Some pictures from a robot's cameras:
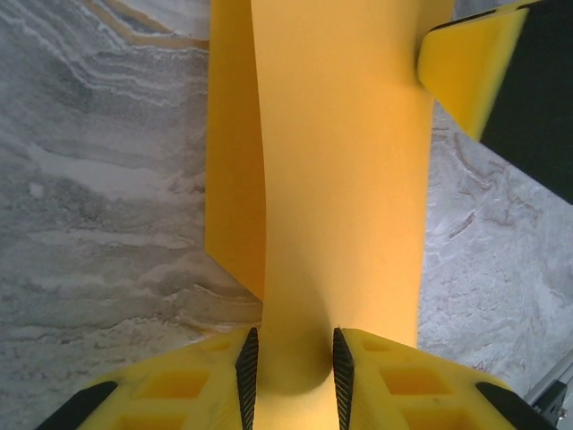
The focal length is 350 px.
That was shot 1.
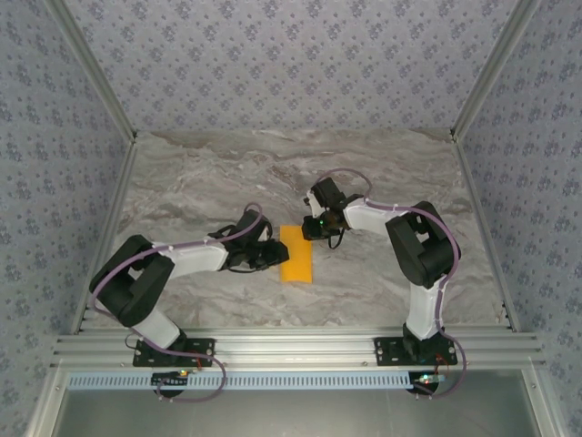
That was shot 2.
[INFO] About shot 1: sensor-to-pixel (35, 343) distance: 7 centimetres
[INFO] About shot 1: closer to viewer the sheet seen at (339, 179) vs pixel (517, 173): the sheet seen at (339, 179)
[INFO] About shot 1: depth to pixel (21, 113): 6 centimetres
